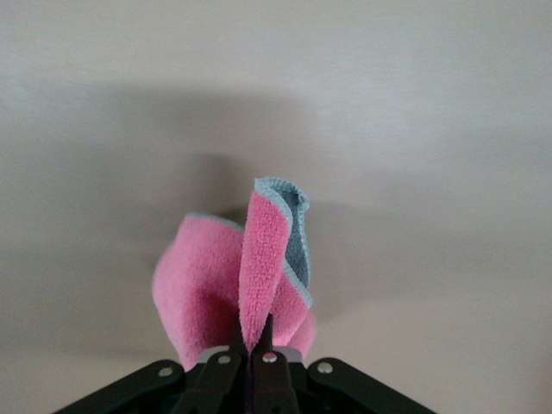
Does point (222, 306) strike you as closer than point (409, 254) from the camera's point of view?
Yes

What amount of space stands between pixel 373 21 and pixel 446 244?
0.641 ft

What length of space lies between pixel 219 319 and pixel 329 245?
6.00 inches

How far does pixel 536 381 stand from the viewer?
1.101 feet

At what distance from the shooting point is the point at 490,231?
0.292 metres

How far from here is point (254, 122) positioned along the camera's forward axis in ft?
0.882

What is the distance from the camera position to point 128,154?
0.278 m

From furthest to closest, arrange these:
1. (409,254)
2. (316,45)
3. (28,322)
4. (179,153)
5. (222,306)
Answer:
(28,322) > (409,254) > (179,153) > (316,45) > (222,306)

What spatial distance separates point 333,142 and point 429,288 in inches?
6.43

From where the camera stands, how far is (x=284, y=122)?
0.268 meters

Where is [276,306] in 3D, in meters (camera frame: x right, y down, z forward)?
(-0.001, 0.047, 0.161)

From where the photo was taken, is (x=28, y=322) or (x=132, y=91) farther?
(x=28, y=322)

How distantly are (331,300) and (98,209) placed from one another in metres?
0.226

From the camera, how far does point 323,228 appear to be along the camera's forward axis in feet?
0.962

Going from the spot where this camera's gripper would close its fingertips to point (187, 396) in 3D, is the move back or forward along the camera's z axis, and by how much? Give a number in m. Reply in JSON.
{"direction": "back", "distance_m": 0.073}

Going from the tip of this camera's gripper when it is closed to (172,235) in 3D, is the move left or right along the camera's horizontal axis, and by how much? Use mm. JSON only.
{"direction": "left", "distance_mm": 83}

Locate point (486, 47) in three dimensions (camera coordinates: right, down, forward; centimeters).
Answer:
(15.8, -12.2, 25.1)

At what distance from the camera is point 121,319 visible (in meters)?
0.322

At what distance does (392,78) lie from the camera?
25.8 cm

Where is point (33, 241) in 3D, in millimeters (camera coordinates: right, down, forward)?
(-222, 30, 300)

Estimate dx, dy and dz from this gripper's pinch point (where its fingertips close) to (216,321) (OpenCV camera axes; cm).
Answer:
(-2.0, -0.4, 0.2)

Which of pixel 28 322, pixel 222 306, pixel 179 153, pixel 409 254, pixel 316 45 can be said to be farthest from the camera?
pixel 28 322

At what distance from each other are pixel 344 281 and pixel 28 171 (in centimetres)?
29.3

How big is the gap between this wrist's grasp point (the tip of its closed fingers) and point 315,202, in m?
0.145

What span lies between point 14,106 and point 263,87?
20.3 centimetres

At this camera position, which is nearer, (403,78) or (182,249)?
(182,249)

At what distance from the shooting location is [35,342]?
330mm
